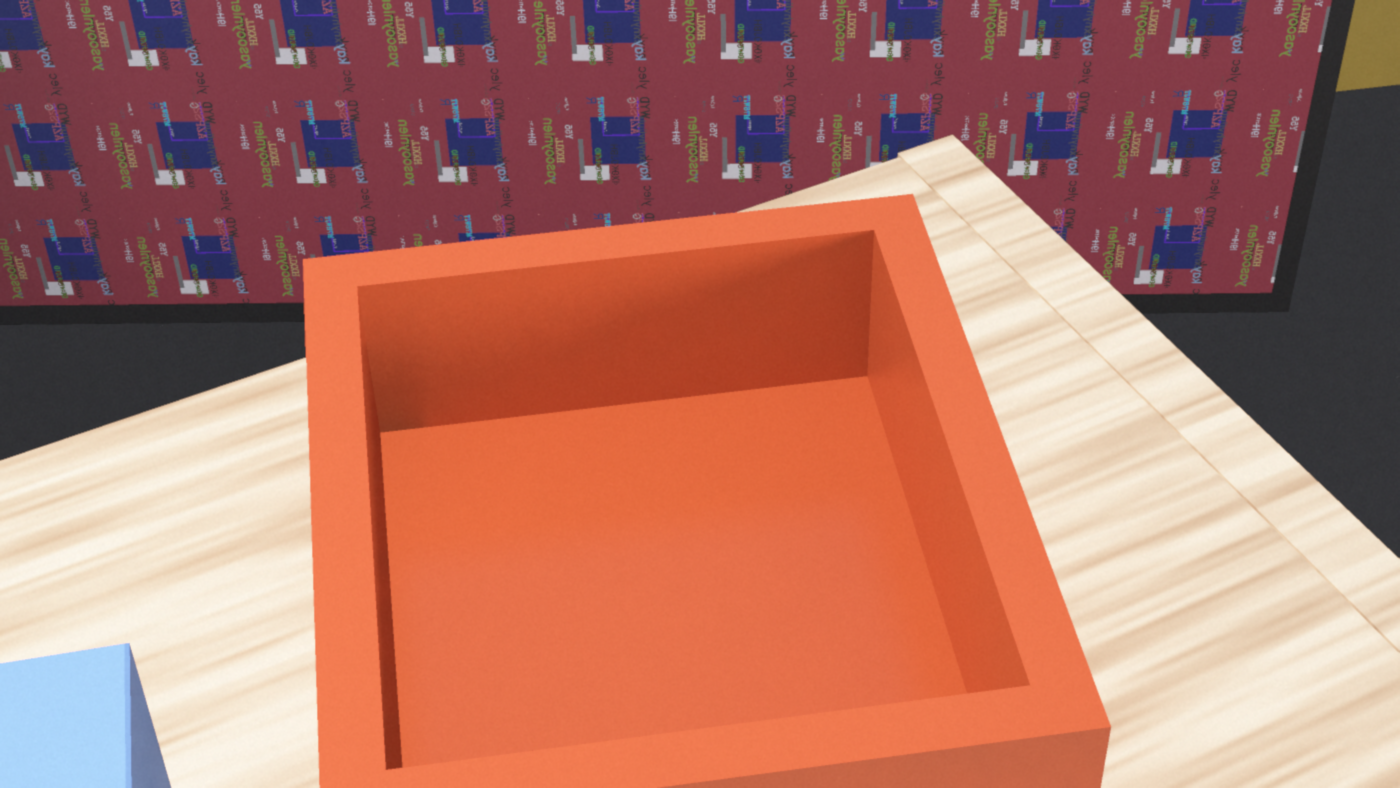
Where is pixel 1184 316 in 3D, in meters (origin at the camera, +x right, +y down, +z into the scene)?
(0.246, -0.039, 1.115)

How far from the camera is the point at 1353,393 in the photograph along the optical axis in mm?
1070

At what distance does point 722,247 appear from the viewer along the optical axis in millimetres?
292

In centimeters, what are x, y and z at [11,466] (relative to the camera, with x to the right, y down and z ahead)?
(-9.6, 1.0, 30.6)

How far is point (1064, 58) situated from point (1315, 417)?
30.5 centimetres

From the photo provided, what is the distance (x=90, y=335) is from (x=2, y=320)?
0.190 m

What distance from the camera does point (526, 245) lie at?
29.3cm

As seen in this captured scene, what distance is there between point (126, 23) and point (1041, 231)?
570mm

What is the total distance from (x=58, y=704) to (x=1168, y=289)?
0.740 meters

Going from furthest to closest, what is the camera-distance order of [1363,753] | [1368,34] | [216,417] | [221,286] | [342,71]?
[1368,34]
[221,286]
[342,71]
[216,417]
[1363,753]

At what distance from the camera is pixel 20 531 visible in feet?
0.973

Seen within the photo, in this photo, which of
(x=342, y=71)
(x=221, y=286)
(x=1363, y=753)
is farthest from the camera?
(x=221, y=286)

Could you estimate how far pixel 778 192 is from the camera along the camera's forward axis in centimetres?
88.1

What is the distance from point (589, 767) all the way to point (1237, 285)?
0.728 meters

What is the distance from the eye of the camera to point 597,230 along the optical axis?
295mm

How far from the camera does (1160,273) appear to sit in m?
0.909

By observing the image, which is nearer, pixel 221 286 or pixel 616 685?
pixel 616 685

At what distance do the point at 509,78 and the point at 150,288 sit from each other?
0.618 ft

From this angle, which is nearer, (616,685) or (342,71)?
(616,685)

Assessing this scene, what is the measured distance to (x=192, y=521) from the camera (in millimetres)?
297

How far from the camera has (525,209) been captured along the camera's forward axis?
2.913 feet

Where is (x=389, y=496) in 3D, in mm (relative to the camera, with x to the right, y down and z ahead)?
(-42, 14, 296)
